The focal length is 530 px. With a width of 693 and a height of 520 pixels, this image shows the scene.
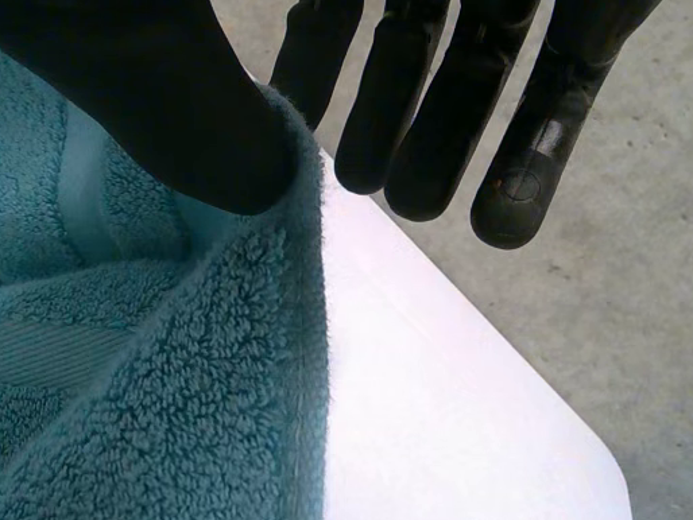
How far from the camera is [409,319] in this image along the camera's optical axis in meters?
0.543

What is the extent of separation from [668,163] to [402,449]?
1.403 feet

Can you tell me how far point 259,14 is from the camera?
69.4 cm

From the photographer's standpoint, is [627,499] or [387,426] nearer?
[387,426]

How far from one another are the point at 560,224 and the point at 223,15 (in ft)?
1.715

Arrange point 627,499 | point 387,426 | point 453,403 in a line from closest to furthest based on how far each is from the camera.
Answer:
point 387,426, point 453,403, point 627,499

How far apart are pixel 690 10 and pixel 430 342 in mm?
427

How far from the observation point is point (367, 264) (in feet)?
1.870

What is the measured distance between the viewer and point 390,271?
0.594 meters

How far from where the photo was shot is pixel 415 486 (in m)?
0.377

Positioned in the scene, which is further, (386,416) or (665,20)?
(665,20)

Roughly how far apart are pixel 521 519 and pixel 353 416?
6.84 inches

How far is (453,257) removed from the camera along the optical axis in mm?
687

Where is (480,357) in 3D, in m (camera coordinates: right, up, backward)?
(0.148, -0.108, -0.595)

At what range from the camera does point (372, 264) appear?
1.893 ft

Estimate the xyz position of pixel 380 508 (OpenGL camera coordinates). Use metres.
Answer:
(0.022, -0.157, -0.342)

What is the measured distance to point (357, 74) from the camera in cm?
66.6

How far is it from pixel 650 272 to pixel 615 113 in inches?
7.28

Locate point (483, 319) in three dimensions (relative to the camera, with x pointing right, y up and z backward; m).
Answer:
(0.173, -0.076, -0.680)

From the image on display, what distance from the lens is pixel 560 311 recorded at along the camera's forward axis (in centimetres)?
65.6

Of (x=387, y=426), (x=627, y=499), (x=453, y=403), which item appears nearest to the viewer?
(x=387, y=426)

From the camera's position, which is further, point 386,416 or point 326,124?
point 326,124

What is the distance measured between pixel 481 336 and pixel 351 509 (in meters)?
0.357
